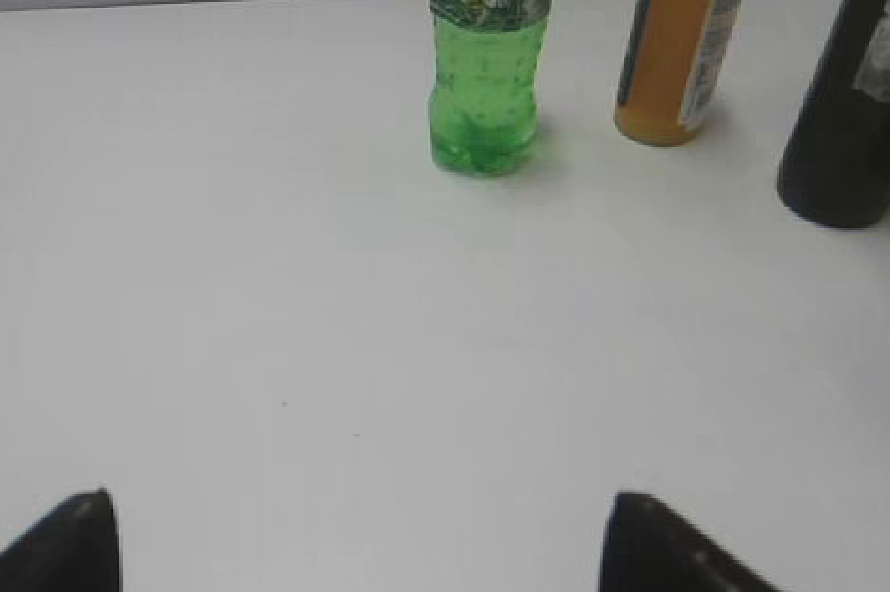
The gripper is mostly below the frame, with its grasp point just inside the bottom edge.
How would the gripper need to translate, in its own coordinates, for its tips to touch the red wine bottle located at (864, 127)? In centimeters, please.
Right: 24.0 cm, up: 0.3 cm and forward: 33.9 cm.
